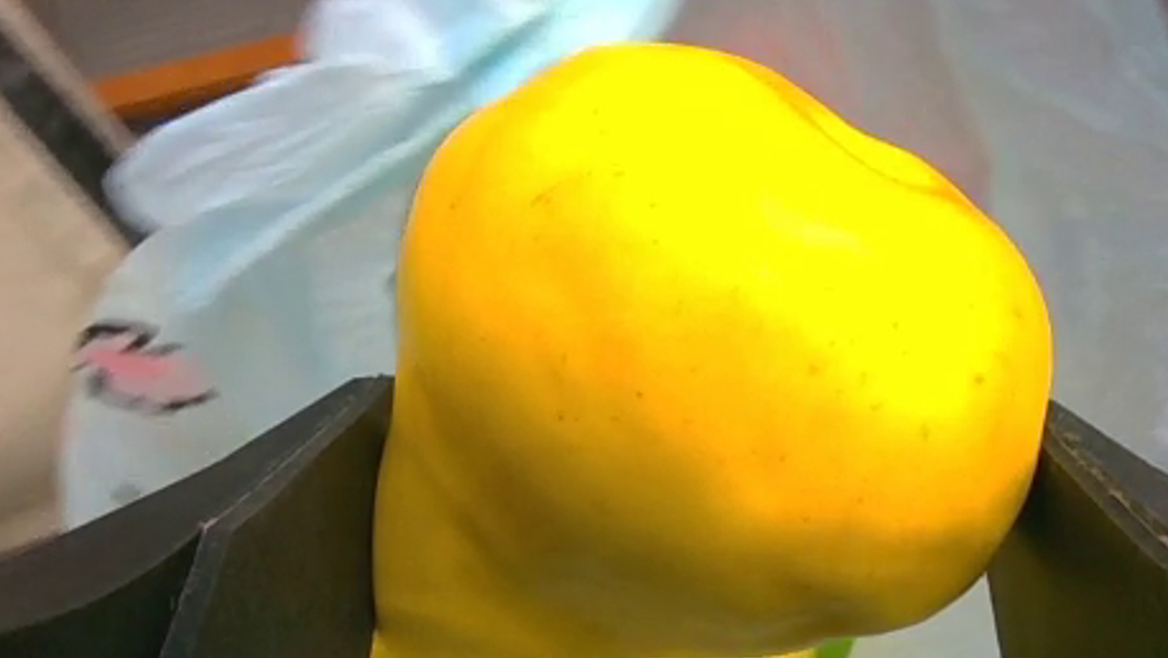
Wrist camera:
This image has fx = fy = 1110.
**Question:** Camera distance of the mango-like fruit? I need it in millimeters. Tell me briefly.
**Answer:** Maybe 96 mm.

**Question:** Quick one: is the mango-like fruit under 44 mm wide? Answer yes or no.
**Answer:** no

